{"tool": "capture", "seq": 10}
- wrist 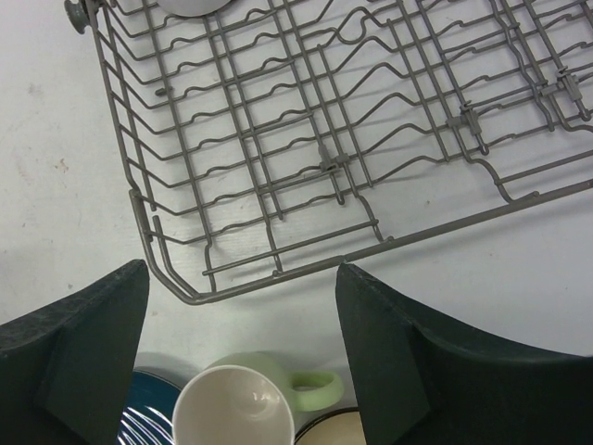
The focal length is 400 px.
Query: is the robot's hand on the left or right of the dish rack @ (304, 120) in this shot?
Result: left
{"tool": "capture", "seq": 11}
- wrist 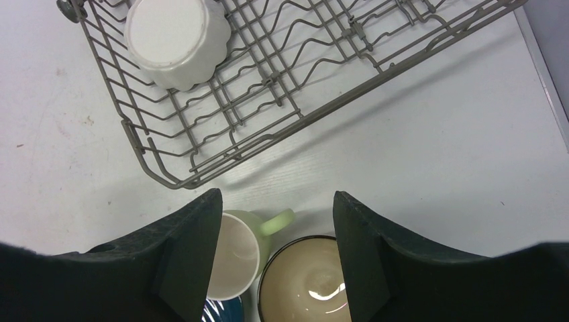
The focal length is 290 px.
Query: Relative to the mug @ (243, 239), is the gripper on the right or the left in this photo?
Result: right
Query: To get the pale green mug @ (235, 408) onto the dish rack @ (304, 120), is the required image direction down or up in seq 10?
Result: up
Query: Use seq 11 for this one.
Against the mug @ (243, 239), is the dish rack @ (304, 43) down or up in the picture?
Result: up
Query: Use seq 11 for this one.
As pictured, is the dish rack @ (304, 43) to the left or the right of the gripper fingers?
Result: right
